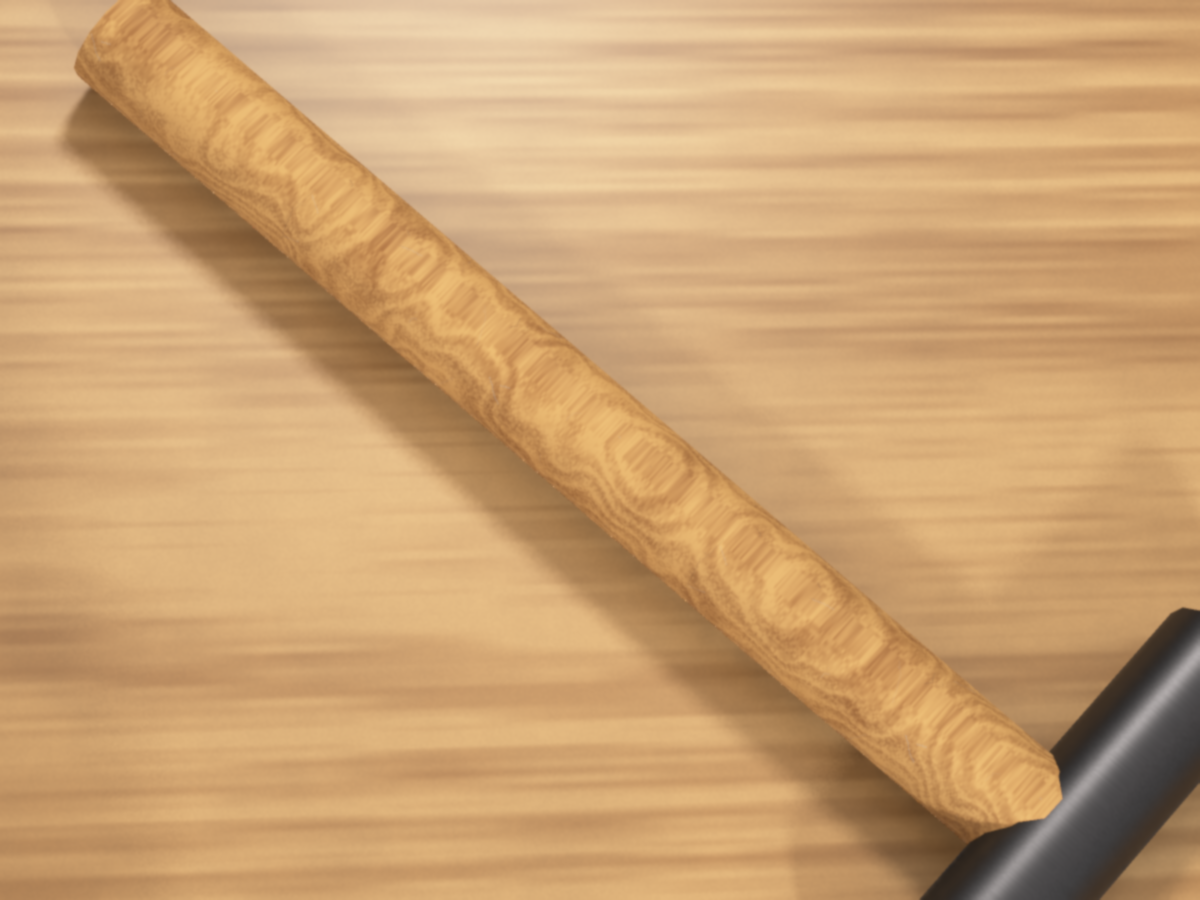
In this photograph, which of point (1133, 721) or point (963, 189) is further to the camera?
point (963, 189)

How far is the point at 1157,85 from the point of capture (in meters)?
0.892

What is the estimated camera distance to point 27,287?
0.839 metres

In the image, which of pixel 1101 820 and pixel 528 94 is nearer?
pixel 1101 820

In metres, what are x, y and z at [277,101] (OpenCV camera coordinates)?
(-0.067, -0.073, 0.837)

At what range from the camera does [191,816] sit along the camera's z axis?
31.51 inches

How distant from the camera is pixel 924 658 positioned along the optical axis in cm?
80.8

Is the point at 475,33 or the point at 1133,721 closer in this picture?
the point at 1133,721

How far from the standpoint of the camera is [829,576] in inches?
31.99

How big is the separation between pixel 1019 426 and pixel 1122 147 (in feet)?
0.239

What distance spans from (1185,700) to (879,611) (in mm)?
64

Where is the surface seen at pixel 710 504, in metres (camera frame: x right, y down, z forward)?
(0.022, 0.011, 0.813)

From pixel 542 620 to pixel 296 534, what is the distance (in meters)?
0.054

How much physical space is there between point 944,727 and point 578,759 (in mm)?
75

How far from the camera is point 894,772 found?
0.808 meters

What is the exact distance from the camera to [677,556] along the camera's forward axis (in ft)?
2.667

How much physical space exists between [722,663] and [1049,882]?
0.275 feet

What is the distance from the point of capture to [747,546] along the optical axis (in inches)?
31.90

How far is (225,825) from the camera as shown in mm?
801

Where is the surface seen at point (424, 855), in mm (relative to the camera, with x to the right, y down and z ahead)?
(-35, 81, 804)
